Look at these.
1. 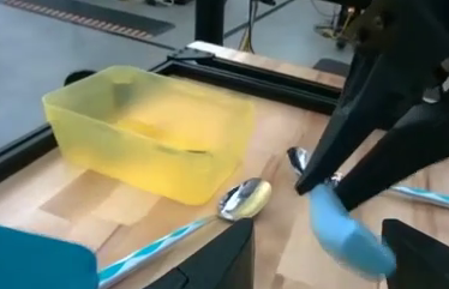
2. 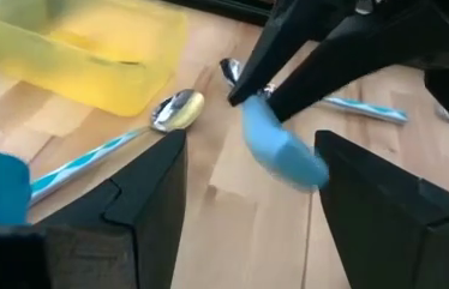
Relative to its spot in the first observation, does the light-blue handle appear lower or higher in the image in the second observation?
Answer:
Higher.
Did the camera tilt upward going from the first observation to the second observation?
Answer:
No.
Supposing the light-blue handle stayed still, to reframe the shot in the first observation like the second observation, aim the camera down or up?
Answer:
Down.
